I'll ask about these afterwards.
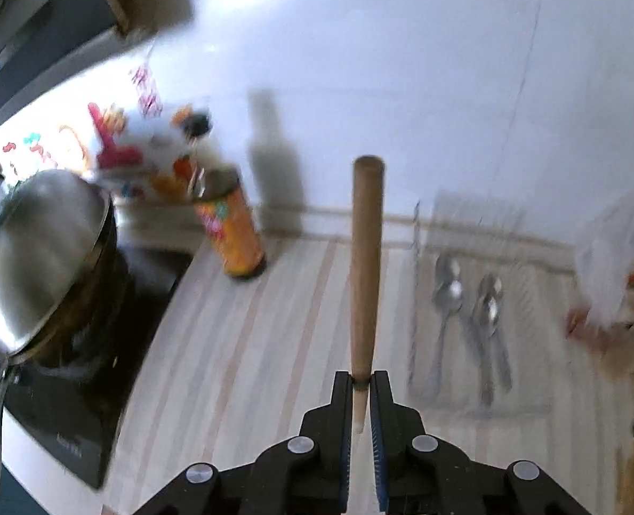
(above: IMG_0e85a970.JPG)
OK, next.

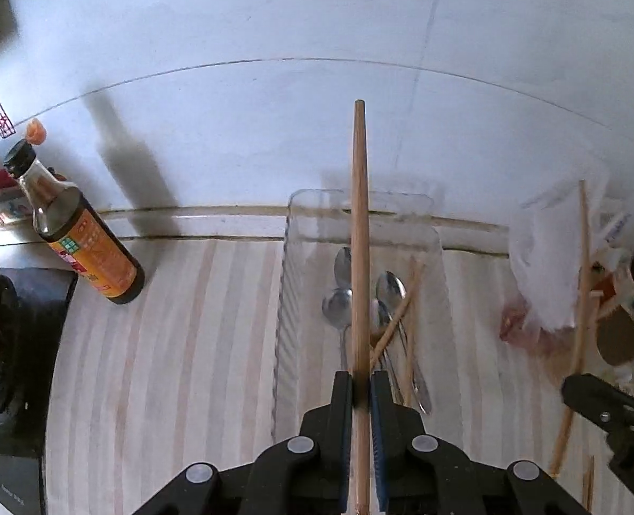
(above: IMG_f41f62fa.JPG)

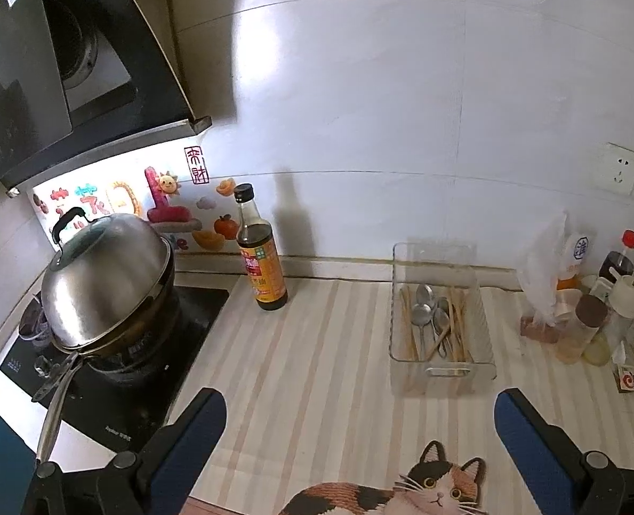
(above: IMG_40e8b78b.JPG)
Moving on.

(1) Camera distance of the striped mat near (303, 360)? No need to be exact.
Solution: ~50 centimetres
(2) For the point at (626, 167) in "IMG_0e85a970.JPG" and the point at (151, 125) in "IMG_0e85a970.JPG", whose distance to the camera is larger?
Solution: The point at (151, 125) in "IMG_0e85a970.JPG"
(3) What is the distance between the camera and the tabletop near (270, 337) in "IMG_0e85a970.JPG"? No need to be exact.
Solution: ~39 centimetres
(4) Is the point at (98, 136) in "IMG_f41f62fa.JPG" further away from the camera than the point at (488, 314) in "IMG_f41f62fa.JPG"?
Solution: Nope
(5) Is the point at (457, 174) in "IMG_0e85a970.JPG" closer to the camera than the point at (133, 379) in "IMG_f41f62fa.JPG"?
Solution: Nope
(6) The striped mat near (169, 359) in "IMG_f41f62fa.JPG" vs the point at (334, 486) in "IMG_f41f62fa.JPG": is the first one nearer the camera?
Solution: Nope
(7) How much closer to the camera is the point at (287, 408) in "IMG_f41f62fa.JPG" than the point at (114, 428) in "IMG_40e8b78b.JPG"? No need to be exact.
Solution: 12 centimetres
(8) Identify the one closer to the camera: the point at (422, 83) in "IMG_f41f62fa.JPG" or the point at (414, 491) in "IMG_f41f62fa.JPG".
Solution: The point at (414, 491) in "IMG_f41f62fa.JPG"
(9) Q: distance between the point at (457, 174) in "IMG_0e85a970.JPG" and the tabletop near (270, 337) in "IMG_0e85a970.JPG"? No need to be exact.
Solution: ~30 centimetres
